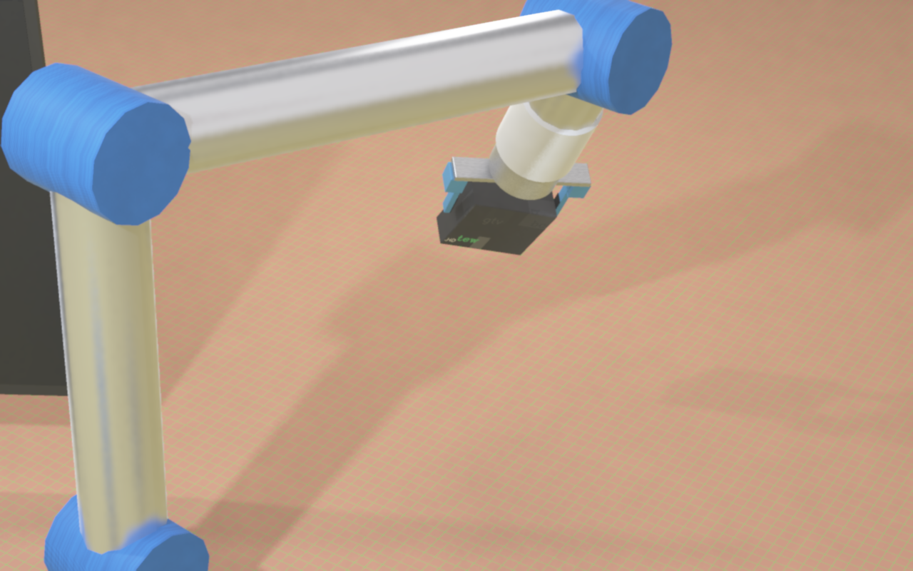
Less than 80 centimeters between the lens and the spot at (72, 500)?
no
Who's farther from the camera here, the spot at (121, 552) or the box near (495, 219)? Reply in plain English.
The more distant is the box near (495, 219).
Is the spot at (908, 469) nearer to the camera than the spot at (486, 68), or the other way round? Reply in plain English.
The spot at (486, 68) sits closer.
So how far away from us is the spot at (503, 53) in this picture? Reply in plain English.
Approximately 135 centimeters.
Depth order question: does the spot at (558, 129) come after the spot at (400, 280) going away from the camera?
no
